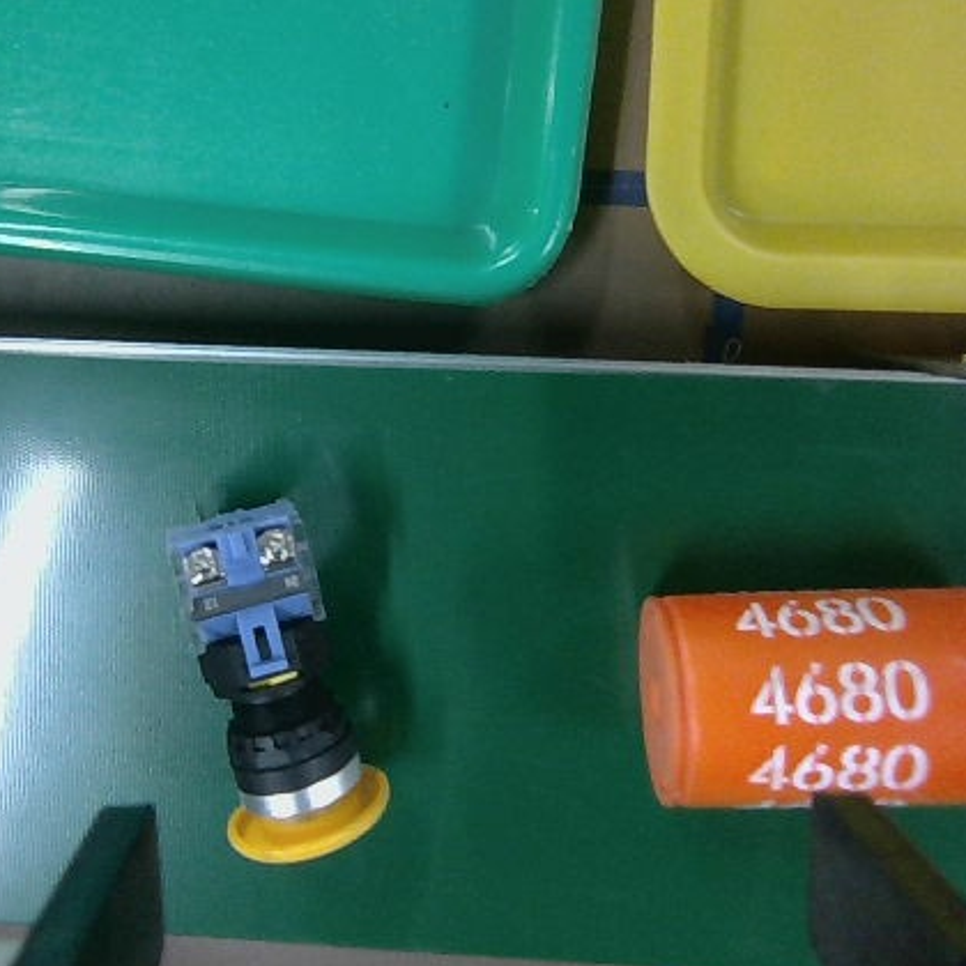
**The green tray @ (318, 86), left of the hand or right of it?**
Left.

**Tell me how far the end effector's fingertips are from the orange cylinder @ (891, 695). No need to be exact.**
4 in.

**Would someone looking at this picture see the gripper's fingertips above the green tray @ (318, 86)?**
No.

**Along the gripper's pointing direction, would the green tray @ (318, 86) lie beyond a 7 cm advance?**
Yes.

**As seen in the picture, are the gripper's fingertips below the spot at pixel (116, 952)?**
No.

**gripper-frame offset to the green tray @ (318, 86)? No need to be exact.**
Left: 1 in, up: 6 in and forward: 6 in.

